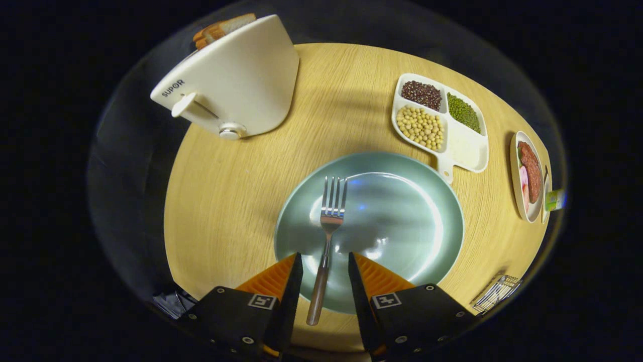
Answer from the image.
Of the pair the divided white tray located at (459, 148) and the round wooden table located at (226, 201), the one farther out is the round wooden table.
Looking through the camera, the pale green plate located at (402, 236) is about 166 mm away.
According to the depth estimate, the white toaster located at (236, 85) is 103 mm from the camera.
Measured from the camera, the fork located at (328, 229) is 176 mm away.
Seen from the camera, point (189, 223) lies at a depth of 223 mm.
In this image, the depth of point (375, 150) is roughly 192 mm.
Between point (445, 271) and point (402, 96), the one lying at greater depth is point (402, 96).
